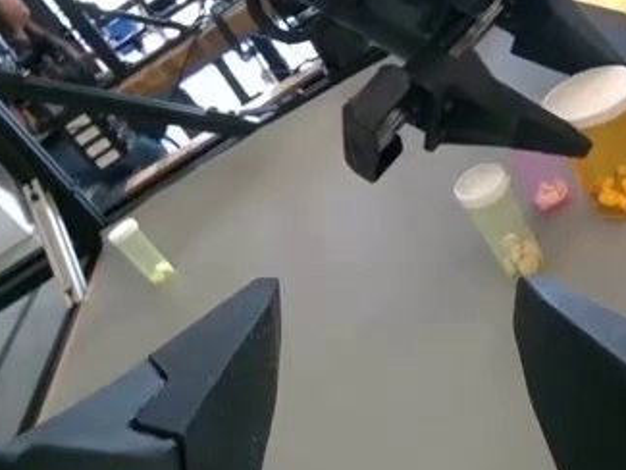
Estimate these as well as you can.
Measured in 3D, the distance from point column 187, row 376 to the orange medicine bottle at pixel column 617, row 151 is 0.26 m.
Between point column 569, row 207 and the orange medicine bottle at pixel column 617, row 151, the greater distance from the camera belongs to point column 569, row 207.
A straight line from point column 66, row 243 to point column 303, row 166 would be 0.28 m long.
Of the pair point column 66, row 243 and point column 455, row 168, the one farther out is point column 66, row 243.
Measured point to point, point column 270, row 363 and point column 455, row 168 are 0.36 m apart.
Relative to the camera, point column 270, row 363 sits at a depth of 0.10 m.
